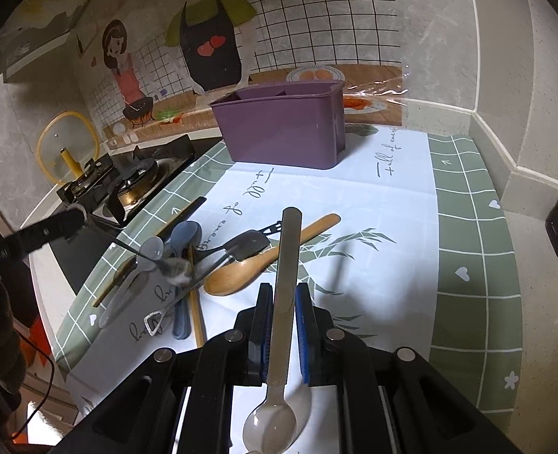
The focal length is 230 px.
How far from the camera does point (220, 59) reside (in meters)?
0.411

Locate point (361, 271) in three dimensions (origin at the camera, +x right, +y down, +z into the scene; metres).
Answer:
(0.070, 0.038, 0.186)

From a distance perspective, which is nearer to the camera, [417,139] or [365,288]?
[365,288]

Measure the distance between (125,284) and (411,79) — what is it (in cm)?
53.6

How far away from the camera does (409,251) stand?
18.7 cm

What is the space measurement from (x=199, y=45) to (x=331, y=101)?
40.1 cm

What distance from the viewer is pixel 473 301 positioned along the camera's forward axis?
0.131 metres

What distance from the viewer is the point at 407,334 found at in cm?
13.7

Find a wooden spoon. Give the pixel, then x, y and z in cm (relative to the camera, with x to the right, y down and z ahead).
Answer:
[262, 259], at (-1.5, 2.9, 21.1)

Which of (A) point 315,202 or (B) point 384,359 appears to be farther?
(A) point 315,202

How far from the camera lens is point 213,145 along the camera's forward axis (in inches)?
17.22

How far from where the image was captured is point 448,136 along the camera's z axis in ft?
1.001

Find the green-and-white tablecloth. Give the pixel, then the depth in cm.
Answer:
(469, 238), 17.1 cm

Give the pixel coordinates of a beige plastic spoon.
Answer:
[286,276]

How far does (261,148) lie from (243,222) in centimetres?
12.7

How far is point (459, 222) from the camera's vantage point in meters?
0.189

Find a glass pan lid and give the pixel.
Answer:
(68, 146)

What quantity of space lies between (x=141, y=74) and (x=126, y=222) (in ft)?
1.742

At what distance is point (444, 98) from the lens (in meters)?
0.289

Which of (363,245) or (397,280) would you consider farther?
(363,245)

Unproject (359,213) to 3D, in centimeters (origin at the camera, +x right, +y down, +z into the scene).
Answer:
(8.4, -1.4, 23.4)
